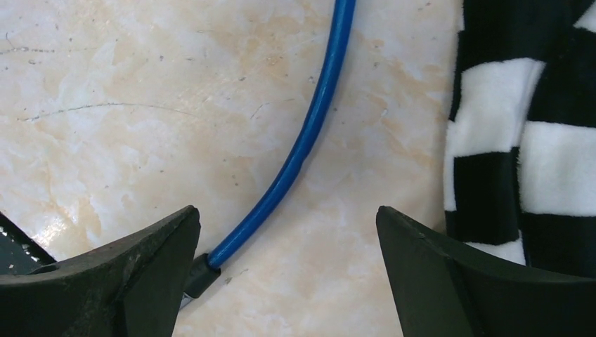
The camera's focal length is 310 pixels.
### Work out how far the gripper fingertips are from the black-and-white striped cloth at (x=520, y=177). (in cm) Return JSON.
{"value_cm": 15.2}

